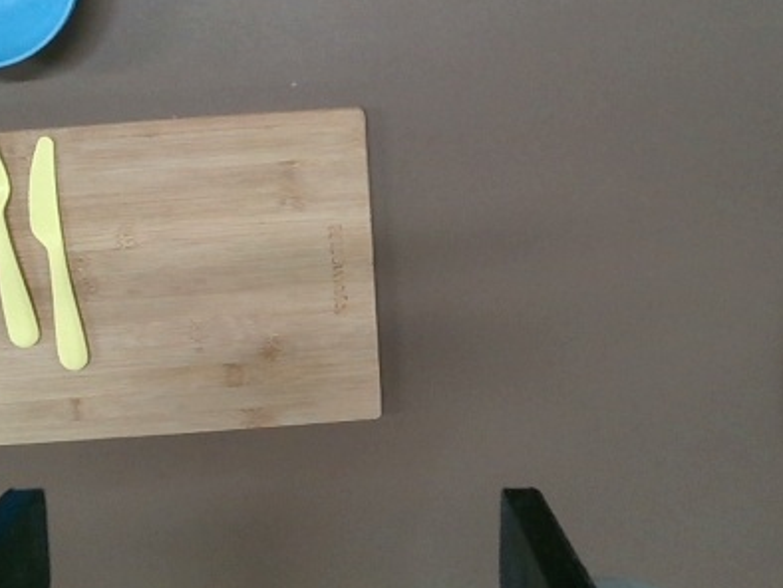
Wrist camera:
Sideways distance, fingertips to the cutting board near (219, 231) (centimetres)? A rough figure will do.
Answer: Should be 7 centimetres to the left.
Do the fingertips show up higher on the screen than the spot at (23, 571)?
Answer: Yes.
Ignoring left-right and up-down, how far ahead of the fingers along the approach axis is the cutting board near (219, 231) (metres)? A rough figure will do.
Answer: Around 0.40 metres to go.
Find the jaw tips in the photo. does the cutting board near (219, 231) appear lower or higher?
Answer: In the photo, the cutting board near (219, 231) appears higher than the jaw tips.
